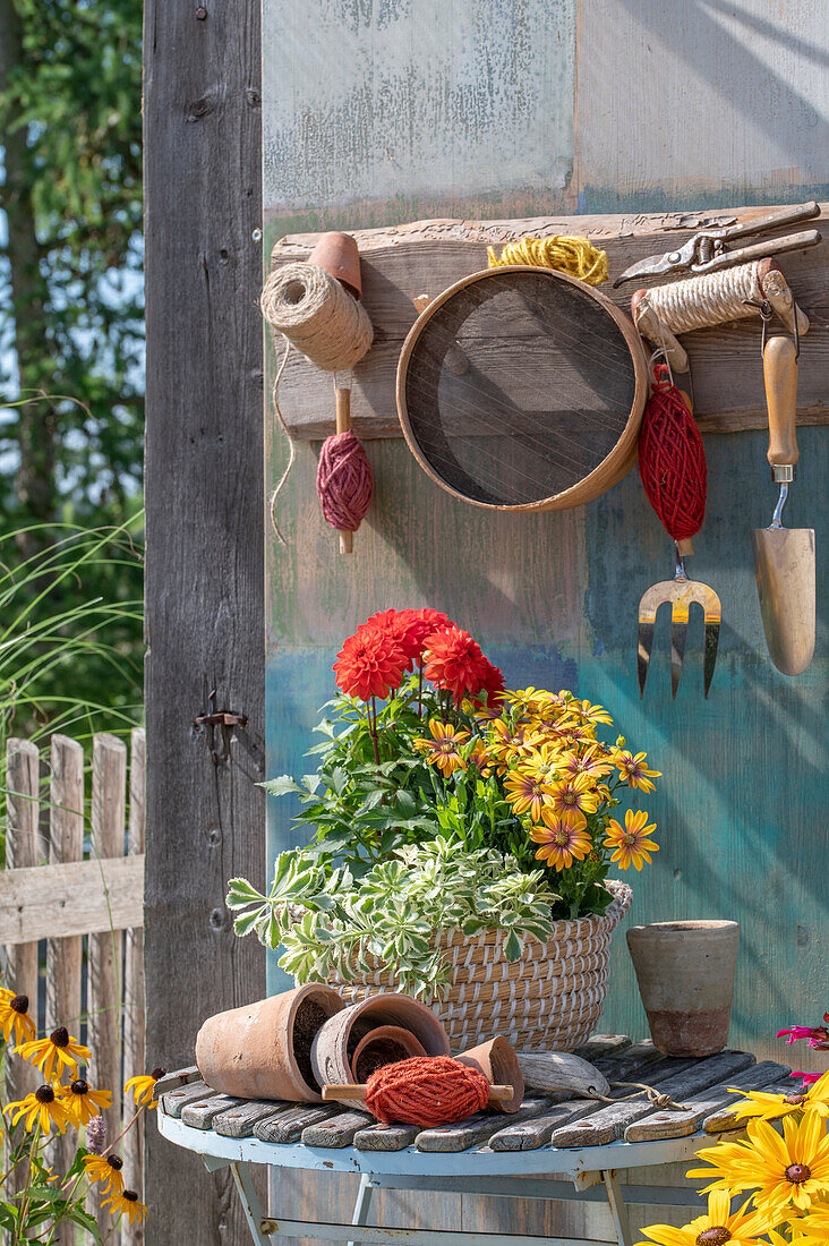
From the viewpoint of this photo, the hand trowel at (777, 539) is 162.3 centimetres away.
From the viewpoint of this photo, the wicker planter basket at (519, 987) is 147.5 centimetres away.
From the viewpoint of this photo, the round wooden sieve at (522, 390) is 170.0 centimetres away.
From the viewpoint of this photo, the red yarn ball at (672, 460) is 163.3 centimetres away.
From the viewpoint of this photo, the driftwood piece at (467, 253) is 174.3 centimetres away.
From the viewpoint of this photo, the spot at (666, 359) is 165.8 centimetres away.
